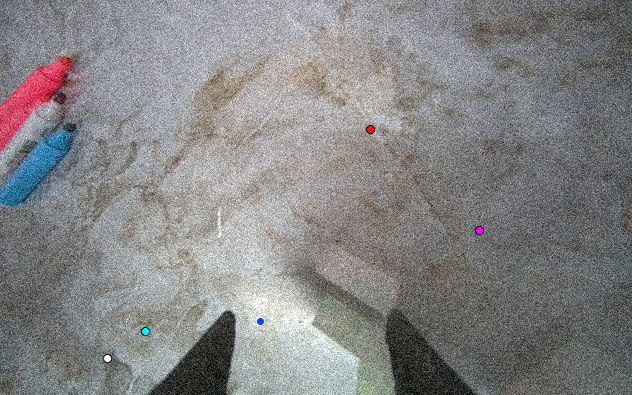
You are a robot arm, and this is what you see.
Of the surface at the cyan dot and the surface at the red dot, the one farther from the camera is the surface at the cyan dot.
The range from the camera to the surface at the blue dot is 12.7cm.
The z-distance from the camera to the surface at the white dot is 17.3cm.
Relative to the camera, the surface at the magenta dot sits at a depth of 9.2cm.
